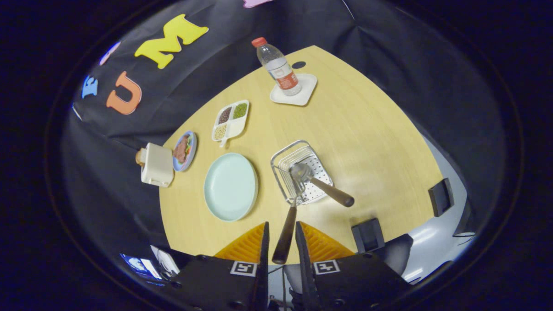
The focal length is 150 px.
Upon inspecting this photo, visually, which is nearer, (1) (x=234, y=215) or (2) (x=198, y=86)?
(1) (x=234, y=215)

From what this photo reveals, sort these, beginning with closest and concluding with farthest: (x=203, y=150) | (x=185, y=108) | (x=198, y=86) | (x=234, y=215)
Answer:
(x=234, y=215) → (x=203, y=150) → (x=198, y=86) → (x=185, y=108)

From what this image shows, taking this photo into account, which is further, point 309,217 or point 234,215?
point 234,215

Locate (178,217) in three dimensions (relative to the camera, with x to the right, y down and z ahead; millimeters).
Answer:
(-428, 303, 477)

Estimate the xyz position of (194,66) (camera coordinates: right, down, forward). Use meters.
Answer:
(-0.437, -0.526, 0.533)

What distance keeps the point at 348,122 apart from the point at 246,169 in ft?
0.933

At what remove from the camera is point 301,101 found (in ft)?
1.228

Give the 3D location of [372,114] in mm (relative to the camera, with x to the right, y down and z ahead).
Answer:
(218, -110, 276)

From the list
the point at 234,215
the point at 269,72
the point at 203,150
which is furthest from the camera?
the point at 203,150

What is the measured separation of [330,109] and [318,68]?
0.222 metres

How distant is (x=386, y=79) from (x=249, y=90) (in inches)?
31.35

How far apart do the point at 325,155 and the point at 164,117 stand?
3.199 ft

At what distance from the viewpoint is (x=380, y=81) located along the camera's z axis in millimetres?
638

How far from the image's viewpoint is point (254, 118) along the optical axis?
446 mm

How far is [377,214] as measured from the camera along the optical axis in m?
0.208

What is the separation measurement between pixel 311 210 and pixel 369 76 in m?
1.001

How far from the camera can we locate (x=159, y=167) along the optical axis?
51.7 centimetres

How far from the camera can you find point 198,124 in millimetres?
621

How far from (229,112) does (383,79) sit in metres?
0.897

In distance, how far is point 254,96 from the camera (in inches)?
19.38

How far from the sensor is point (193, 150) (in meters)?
0.528

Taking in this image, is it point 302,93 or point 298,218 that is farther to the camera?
point 302,93

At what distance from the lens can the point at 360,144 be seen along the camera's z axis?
27.2cm
